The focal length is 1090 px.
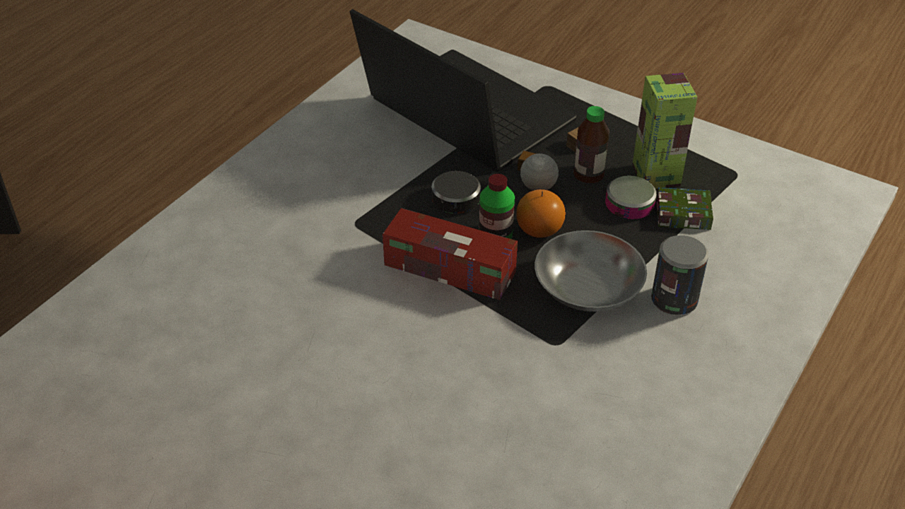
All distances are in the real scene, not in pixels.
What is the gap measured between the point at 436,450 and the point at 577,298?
0.368 metres

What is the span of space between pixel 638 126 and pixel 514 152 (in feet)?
0.758

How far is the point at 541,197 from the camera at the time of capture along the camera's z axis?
179.8 centimetres

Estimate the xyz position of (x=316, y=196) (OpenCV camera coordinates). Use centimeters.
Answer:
(-24.0, -10.2, 191.6)

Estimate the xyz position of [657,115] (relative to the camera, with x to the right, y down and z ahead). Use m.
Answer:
(0.343, -0.233, 1.819)

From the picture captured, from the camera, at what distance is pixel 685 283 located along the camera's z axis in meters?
1.653

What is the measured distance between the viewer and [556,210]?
179.3 centimetres

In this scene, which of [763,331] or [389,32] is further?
[389,32]

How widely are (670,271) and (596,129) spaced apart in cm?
34.2

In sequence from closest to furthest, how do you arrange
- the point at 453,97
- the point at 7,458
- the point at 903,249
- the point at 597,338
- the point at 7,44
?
1. the point at 7,458
2. the point at 597,338
3. the point at 453,97
4. the point at 903,249
5. the point at 7,44

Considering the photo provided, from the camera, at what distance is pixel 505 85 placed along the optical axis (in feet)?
7.051

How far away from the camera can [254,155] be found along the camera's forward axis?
6.572 ft

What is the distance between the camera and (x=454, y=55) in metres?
2.227

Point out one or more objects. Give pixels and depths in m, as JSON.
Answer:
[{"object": "ball", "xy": [539, 172], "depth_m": 1.880}]

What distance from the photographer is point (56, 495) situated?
1459 mm

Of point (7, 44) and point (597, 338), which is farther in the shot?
point (7, 44)

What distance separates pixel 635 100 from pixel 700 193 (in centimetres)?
32.6

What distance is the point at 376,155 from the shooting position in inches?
78.90
